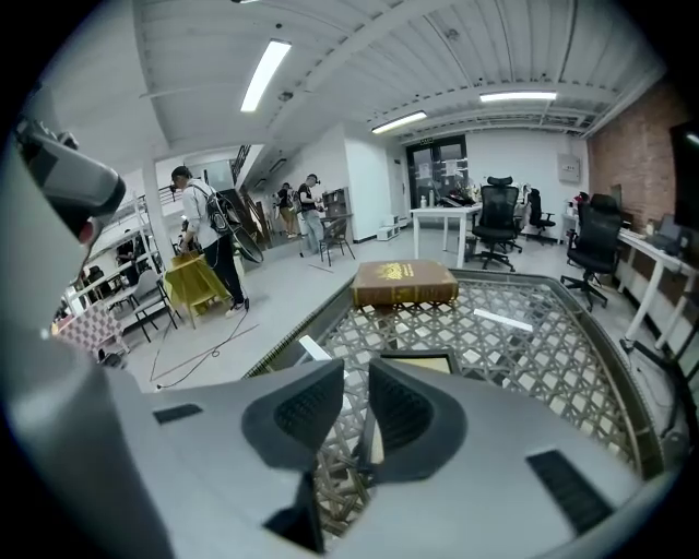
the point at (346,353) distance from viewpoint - 25.1 cm
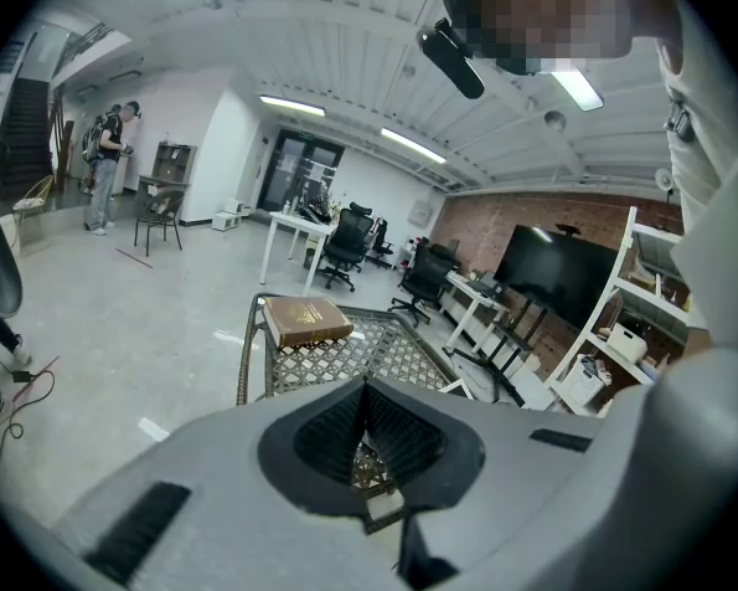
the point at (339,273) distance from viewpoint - 264.0 cm
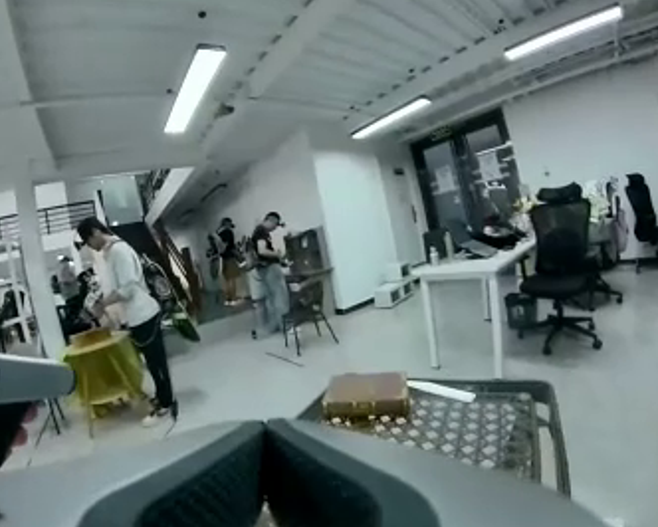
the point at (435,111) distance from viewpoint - 450.2 cm
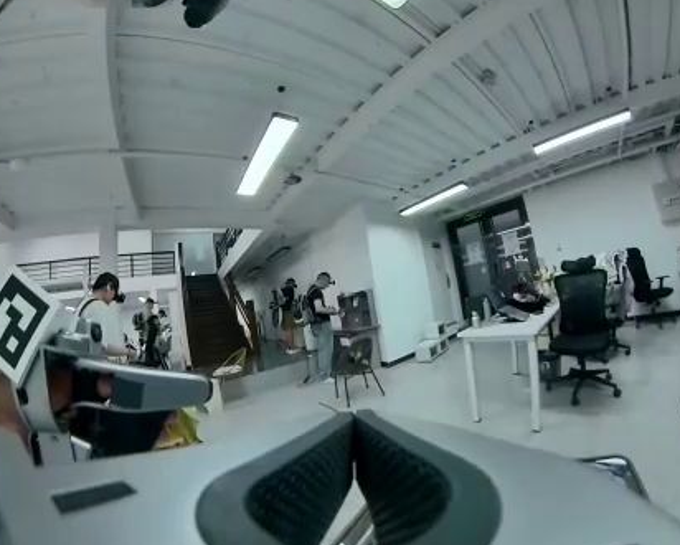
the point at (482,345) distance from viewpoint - 365.9 cm
